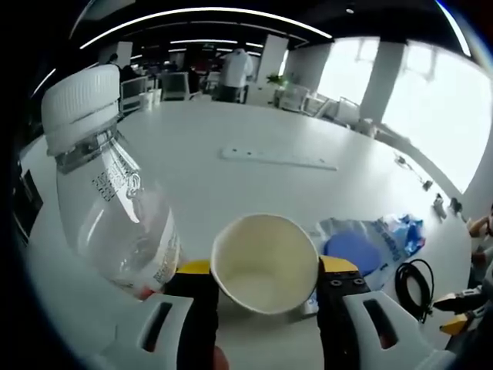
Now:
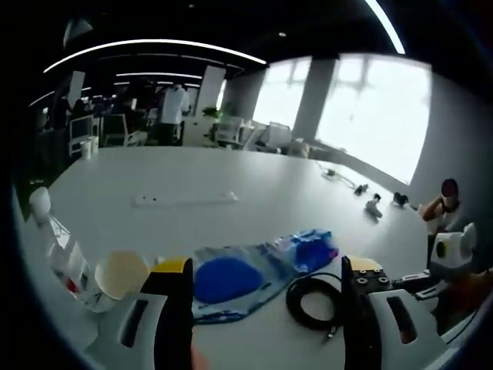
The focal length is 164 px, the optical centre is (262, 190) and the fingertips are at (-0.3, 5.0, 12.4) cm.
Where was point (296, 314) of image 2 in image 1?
[401, 298]
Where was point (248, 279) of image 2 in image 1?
[371, 258]
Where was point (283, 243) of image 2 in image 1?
[390, 223]
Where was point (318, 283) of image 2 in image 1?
[413, 269]
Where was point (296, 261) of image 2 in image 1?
[405, 244]
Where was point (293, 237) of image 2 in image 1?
[394, 218]
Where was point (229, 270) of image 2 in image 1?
[355, 246]
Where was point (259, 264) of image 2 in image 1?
[377, 242]
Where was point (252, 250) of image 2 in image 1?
[368, 227]
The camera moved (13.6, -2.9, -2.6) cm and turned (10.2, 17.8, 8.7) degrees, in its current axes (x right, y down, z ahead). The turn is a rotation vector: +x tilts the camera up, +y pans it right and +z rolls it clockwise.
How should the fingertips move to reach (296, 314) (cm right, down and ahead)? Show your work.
Match in image 1: (401, 298)
Lens distortion: too large to triangulate
Estimated depth ≈ 19.2 cm
Right of the camera ≈ 5.2 cm
Down from the camera ≈ 18.8 cm
From the fingertips = (right, down, depth) - fingertips = (5.2, 18.8, 19.2) - (-0.3, 5.0, 12.4) = (5.5, 13.8, 6.8) cm
If I closed now, would that point be between the fingertips? no
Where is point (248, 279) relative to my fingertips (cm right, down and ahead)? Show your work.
Match in image 1: (371, 258)
Lens distortion: too large to triangulate
Estimated depth ≈ 23.6 cm
Right of the camera ≈ -2.3 cm
Down from the camera ≈ 14.3 cm
From the fingertips = (right, down, depth) - fingertips = (-2.3, 14.3, 23.6) - (-0.3, 5.0, 12.4) = (-2.0, 9.3, 11.2) cm
If I closed now, would that point be between the fingertips? no
